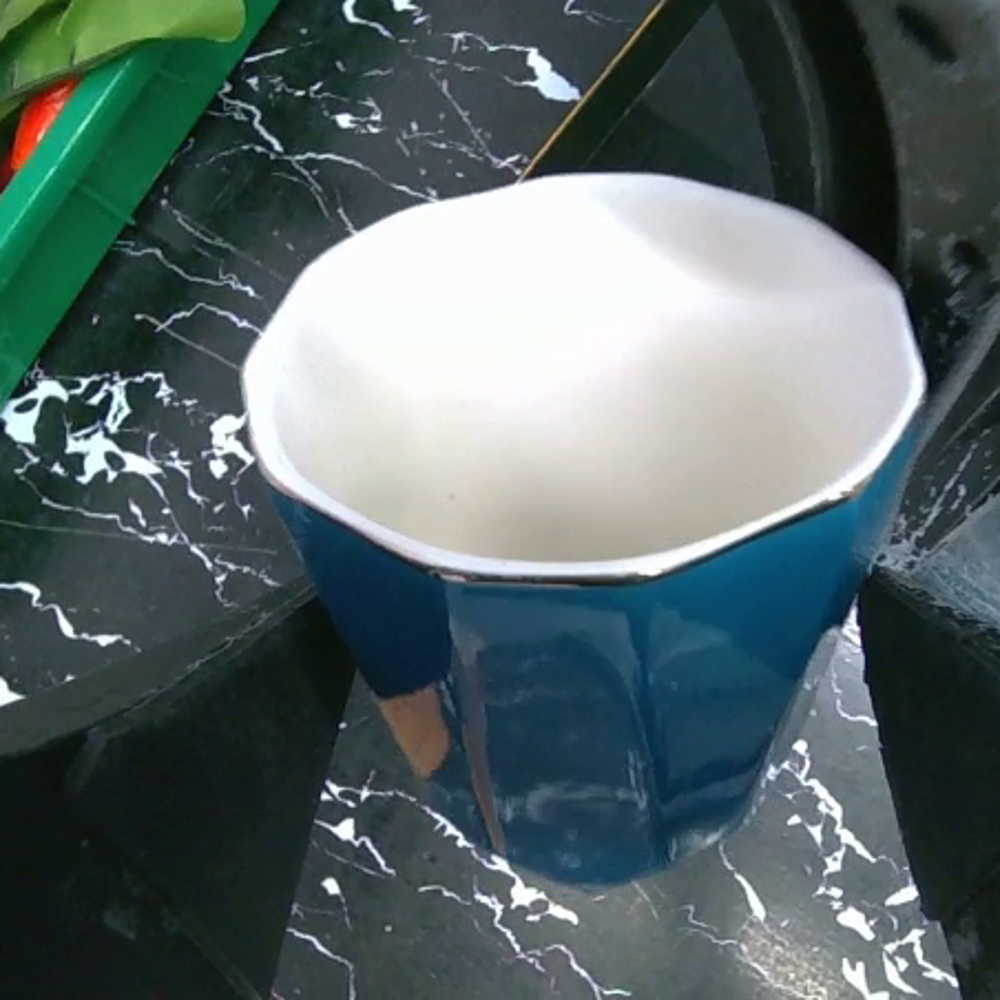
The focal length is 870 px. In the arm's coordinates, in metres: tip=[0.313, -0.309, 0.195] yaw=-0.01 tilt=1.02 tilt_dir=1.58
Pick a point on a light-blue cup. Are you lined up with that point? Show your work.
Light-blue cup: at (580, 423)
Going straight down, the gripper lands at: (604, 589)
Gap right in the picture ≈ -0.004 m
Gap up in the picture ≈ 0.026 m
Picture right, in the arm's axes = (cos(yaw), sin(yaw)) = (cos(-0.01), sin(-0.01)) = (1.000, -0.010)
Picture up, in the arm's axes = (-sin(yaw), cos(yaw)) = (0.010, 1.000)
Move = gap right * picture right + gap up * picture up = -0.004 * (1.000, -0.010) + 0.026 * (0.010, 1.000) = (-0.004, 0.026) m
Goal = tip + move = (0.313, -0.309) + (-0.004, 0.026) = (0.309, -0.283) m
Length of the move = sqrt((-0.004)^2 + 0.026^2) = 0.026 m
Lined up (within 0.02 m)? 0.026 >= 0.02, so no
